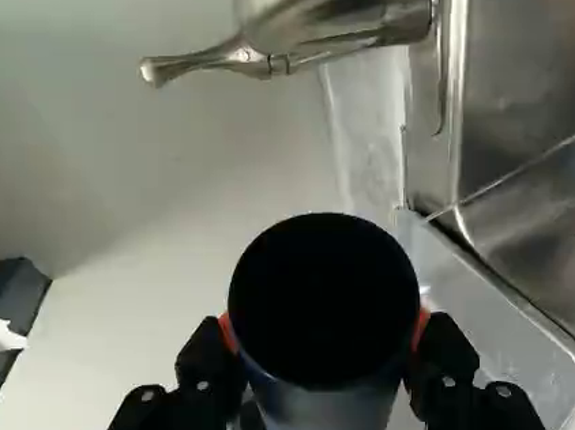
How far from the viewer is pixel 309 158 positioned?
1.580 feet

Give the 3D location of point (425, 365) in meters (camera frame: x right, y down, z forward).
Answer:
(0.055, 0.060, 0.120)

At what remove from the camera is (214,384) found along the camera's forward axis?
0.120m

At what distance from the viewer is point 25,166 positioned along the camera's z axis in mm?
398

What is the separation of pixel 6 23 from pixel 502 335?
62.8 cm

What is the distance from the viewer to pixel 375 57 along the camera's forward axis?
0.408m

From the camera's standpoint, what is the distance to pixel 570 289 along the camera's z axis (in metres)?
0.300

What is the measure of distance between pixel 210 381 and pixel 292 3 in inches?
5.81

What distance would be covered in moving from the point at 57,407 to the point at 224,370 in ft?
2.077

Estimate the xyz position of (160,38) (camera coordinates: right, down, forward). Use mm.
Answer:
(-132, -184, 376)

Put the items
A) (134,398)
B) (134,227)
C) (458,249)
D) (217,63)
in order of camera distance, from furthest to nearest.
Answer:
1. (134,227)
2. (458,249)
3. (217,63)
4. (134,398)

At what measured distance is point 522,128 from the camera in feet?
1.145

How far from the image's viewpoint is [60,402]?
1.840ft

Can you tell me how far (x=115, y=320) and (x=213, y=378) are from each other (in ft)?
1.554

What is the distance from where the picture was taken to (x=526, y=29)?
11.72 inches

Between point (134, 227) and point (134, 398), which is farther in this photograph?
point (134, 227)

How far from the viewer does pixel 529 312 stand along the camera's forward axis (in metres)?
0.285

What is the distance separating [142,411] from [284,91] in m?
0.392

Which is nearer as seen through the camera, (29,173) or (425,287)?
(29,173)

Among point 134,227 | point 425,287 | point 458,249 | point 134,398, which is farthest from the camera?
point 425,287

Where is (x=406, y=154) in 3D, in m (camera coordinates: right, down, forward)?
(0.171, -0.085, 0.459)

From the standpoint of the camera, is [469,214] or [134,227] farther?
[134,227]

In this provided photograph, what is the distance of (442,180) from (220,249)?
1.091 ft
